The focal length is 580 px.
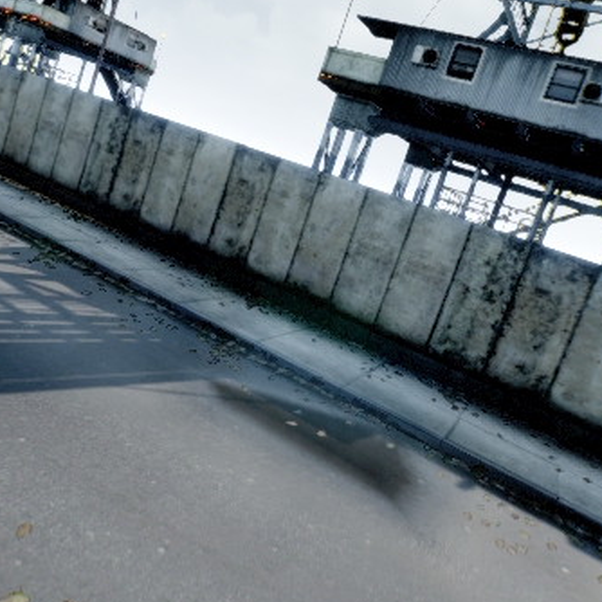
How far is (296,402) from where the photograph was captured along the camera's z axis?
31.3ft

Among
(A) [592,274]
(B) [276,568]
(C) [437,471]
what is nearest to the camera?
(B) [276,568]

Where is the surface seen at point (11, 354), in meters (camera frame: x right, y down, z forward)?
(-3.91, 0.69, 7.78)

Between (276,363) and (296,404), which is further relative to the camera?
(276,363)

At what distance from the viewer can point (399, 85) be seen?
15.9 meters

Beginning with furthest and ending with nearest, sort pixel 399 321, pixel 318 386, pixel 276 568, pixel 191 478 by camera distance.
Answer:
1. pixel 399 321
2. pixel 318 386
3. pixel 191 478
4. pixel 276 568

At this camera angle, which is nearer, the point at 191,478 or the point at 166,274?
the point at 191,478

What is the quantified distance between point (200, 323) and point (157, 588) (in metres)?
6.78

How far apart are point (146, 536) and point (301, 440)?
320cm

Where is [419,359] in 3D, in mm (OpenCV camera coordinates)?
(2518, 1192, 12686)

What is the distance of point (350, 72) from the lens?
16.5m

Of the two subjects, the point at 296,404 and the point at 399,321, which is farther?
the point at 399,321

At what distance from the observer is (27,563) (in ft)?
15.6

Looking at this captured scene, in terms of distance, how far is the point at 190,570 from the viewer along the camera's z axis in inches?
209

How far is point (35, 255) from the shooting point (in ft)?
39.9

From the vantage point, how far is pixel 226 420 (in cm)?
813

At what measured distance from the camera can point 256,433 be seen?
809 cm

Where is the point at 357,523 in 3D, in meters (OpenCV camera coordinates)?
(0.63, 2.49, 6.91)

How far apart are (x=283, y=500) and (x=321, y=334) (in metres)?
6.52

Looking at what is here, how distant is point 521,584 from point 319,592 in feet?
8.78

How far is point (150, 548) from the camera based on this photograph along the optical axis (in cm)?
537

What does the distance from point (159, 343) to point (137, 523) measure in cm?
461

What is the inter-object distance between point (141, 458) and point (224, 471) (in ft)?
3.20
